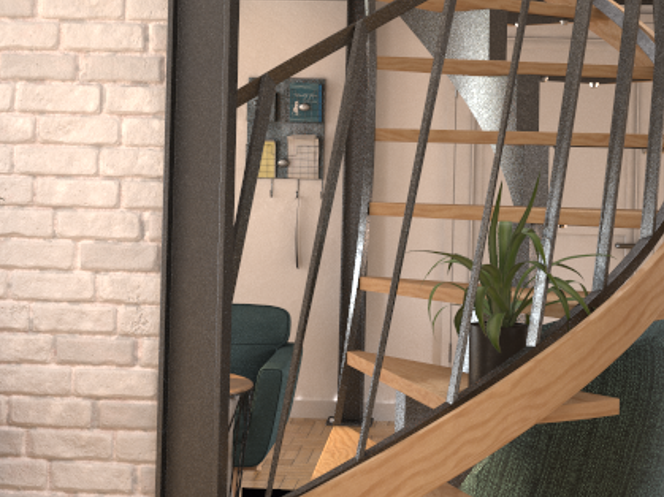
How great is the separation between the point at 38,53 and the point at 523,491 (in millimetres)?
2237

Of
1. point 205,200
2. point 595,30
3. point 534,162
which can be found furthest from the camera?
point 595,30

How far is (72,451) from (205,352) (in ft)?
1.29

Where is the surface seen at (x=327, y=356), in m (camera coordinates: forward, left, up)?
(7.96, 0.03, -0.60)

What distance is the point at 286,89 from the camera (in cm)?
787

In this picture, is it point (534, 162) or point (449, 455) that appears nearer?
point (449, 455)

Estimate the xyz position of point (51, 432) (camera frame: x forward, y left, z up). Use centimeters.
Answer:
(324, 64, -42)

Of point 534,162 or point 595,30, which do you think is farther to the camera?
point 595,30

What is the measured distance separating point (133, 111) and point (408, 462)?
103 cm

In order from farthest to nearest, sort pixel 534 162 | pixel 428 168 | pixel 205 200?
1. pixel 428 168
2. pixel 534 162
3. pixel 205 200

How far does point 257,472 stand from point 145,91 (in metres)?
3.71

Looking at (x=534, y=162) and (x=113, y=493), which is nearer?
(x=113, y=493)

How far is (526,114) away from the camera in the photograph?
14.7ft

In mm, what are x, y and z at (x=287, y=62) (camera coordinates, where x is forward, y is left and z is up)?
(3299, 105, 441)

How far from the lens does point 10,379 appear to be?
3.24 meters

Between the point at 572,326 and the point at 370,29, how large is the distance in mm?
902

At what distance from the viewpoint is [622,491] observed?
179 inches

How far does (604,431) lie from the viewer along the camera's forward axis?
4487 mm

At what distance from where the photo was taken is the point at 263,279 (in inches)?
313

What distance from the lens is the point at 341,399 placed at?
170 inches

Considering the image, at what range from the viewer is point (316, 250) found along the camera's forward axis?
332cm

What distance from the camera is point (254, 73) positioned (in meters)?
7.89

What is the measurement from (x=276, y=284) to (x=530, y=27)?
2020mm
